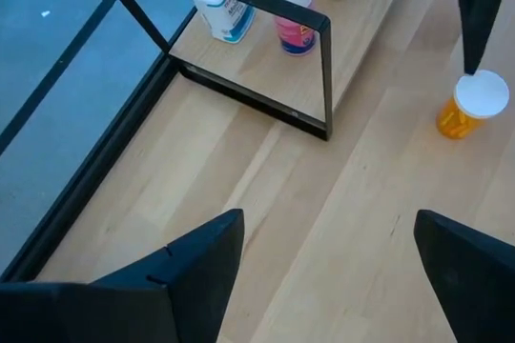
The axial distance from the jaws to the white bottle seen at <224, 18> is 23.8 cm.
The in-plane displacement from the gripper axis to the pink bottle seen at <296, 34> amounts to 1.5 cm left and 8.0 cm up.
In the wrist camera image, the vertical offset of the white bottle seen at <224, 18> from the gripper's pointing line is 9.6 cm up.
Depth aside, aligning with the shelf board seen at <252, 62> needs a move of 6.2 cm left and 5.5 cm up.
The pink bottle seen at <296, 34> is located 23.3 cm from the end effector's fingertips.
